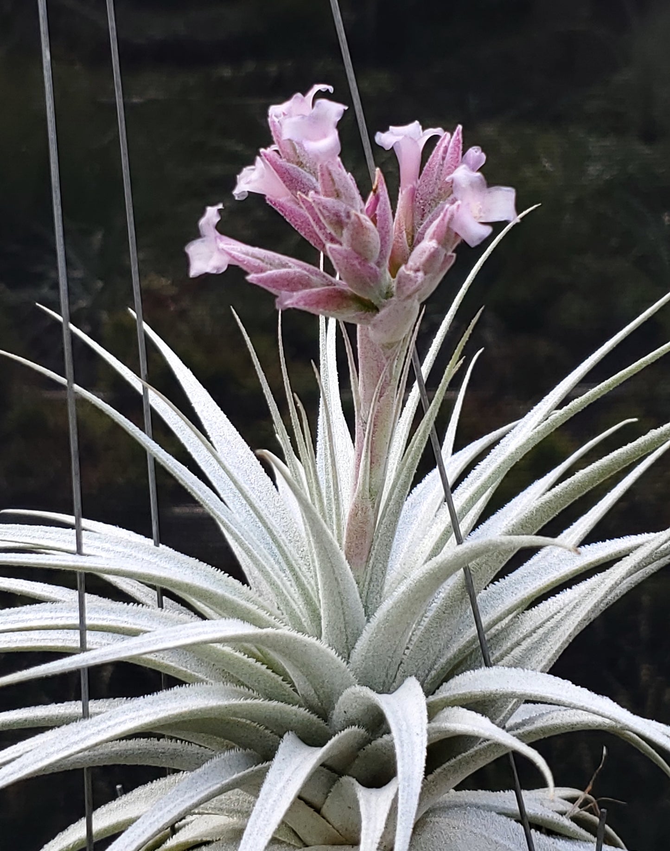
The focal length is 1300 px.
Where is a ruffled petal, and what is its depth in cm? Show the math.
Pixel: (207, 247)
Endpoints: (203, 274), (212, 207)
Span in pixels = √((212 − 203)² + (274 − 207)²) = 68 px
Real span ≈ 1.7 cm
Distance = focal length × real span ÷ span in pixels = 1300 × 1.7 ÷ 68 = 32.5 cm
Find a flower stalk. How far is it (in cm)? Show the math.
Pixel: (360, 254)
Endpoints: (329, 87), (360, 578)
Span in pixels = √((360 − 329)² + (578 − 87)²) = 492 px
Real span ≈ 12.1 cm
Distance = focal length × real span ÷ span in pixels = 1300 × 12.1 ÷ 492 = 32.0 cm
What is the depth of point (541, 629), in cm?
36.2
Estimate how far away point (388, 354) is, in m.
0.335
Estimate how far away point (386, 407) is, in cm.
34.0
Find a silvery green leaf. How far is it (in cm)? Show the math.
Pixel: (438, 344)
Endpoints: (392, 467), (532, 207)
Span in pixels = √((532 − 392)² + (467 − 207)²) = 295 px
Real span ≈ 8.7 cm
Distance = focal length × real span ÷ span in pixels = 1300 × 8.7 ÷ 295 = 38.3 cm
